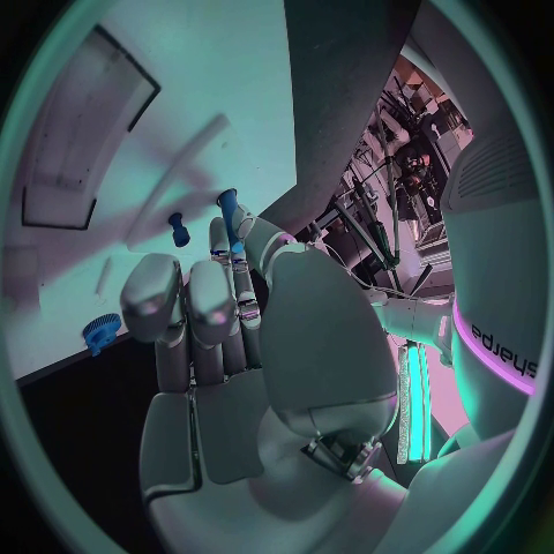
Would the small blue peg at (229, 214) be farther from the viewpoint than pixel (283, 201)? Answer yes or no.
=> No
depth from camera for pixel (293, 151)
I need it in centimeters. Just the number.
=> 15
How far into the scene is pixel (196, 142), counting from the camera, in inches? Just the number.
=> 3
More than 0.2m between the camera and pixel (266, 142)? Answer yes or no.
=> No
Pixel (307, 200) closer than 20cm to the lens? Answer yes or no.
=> No
